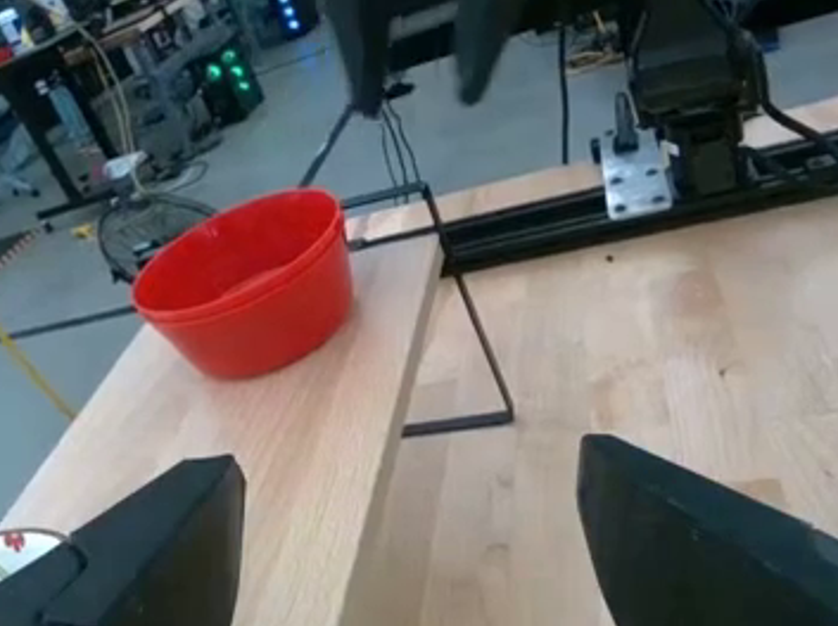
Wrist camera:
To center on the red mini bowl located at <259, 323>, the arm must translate left.
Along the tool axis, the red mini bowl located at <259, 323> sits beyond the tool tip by 0.24 meters.
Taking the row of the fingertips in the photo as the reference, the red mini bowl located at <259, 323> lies above it.
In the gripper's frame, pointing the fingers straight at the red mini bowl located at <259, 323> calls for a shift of 0.04 meters to the left and 0.07 meters down.
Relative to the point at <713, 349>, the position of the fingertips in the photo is lower.
